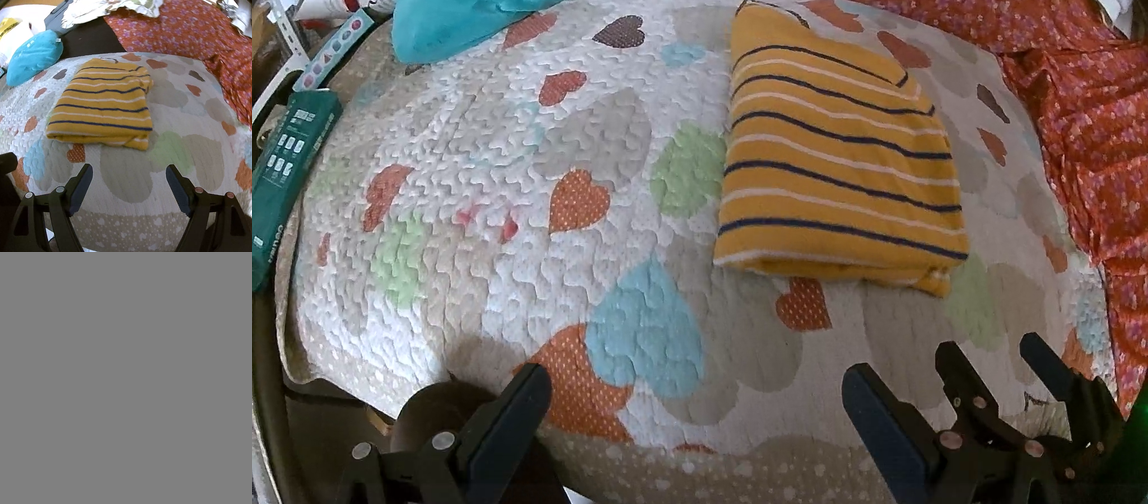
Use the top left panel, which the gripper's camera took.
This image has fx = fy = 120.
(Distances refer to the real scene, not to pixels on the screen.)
The segment joining the spot at x=204, y=53 and the spot at x=174, y=75 has a length of 30.5 centimeters.
The spot at x=33, y=173 has a depth from the camera of 18.4 centimeters.
When the spot at x=72, y=42 and the spot at x=171, y=75 are compared by camera distance, the farther is the spot at x=72, y=42.
The nearer to the camera, of the spot at x=107, y=143 and the spot at x=204, y=53, is the spot at x=107, y=143.
Of the spot at x=174, y=75 and the spot at x=49, y=161, the lower depth value goes to the spot at x=49, y=161.
The segment joining the spot at x=171, y=75 and the spot at x=107, y=143 has a length of 33.6 centimeters.
